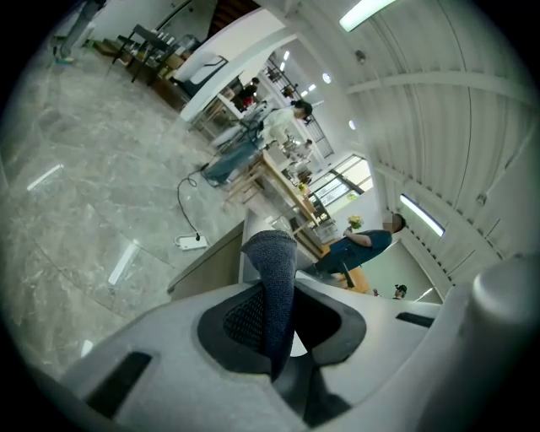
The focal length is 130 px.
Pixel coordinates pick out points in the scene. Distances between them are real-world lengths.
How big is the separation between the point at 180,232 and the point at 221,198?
82.2 centimetres

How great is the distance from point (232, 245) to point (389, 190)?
487.9cm

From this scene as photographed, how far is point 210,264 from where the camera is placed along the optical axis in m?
0.371

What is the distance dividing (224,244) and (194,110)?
9.714 ft

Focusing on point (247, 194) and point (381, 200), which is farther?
point (381, 200)

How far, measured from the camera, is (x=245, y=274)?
0.709 ft

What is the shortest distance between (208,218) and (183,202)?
317mm

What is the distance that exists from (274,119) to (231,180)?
1192mm

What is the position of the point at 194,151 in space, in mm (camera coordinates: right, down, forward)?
(-1250, -1036, 1708)

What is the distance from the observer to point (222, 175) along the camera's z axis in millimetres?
1656

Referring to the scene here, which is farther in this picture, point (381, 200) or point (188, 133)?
point (381, 200)

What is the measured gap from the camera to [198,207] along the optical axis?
1262 mm

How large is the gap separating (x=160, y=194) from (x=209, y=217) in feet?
1.794

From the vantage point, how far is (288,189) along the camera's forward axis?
1767 mm

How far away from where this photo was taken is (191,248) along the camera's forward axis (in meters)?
0.922

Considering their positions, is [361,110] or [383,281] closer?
[361,110]

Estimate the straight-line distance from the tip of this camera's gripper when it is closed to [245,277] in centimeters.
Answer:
13.1

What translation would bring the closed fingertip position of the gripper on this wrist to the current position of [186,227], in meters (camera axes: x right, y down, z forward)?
(-0.786, 0.045, 0.910)

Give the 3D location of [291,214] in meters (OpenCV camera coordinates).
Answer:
(0.563, -0.055, 3.889)

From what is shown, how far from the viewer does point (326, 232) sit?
16.174 feet

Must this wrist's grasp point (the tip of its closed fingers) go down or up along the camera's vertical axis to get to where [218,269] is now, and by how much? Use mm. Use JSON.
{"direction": "down", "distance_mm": 93}

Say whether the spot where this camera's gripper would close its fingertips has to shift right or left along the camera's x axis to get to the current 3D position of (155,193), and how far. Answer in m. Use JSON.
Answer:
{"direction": "left", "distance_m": 1.072}

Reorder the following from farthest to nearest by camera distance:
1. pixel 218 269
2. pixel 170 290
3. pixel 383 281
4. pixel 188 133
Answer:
pixel 383 281, pixel 188 133, pixel 170 290, pixel 218 269

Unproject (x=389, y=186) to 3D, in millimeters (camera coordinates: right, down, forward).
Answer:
(3594, -947, 3085)

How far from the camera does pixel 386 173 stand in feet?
8.474

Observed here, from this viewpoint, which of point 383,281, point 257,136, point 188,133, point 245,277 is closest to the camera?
point 245,277

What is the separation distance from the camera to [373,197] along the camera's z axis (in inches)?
181.52
